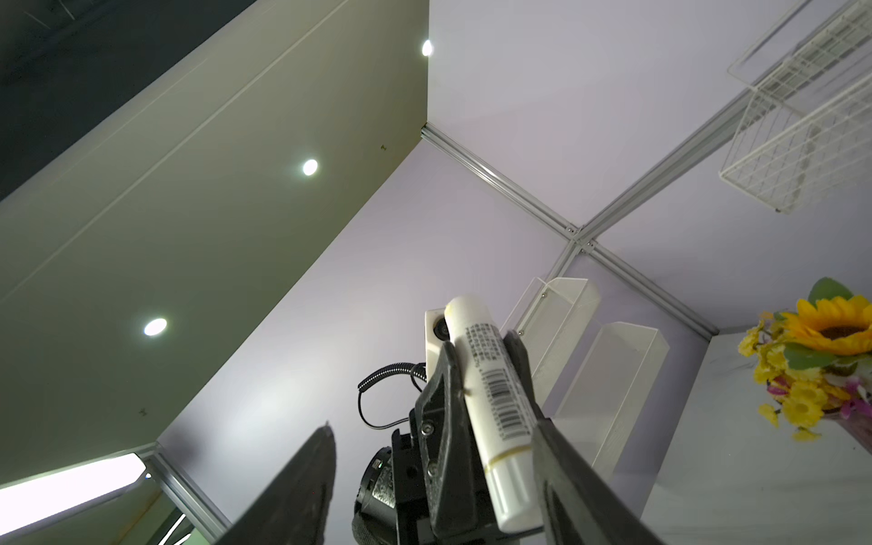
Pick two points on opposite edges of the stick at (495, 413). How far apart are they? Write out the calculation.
Real size ≈ 2.4 cm
Edges: (470, 420), (530, 404)
Size in the image = √((530 - 470)² + (420 - 404)²) = 62 px
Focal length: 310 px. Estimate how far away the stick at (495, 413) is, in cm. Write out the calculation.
Distance = focal length × real size / size in the image = 310 × 2.4 / 62 = 12.0 cm
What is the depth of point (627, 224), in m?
0.73
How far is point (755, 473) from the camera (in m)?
0.52
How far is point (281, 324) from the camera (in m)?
0.79
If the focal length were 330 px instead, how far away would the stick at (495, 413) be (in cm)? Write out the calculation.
Distance = focal length × real size / size in the image = 330 × 2.4 / 62 = 12.8 cm
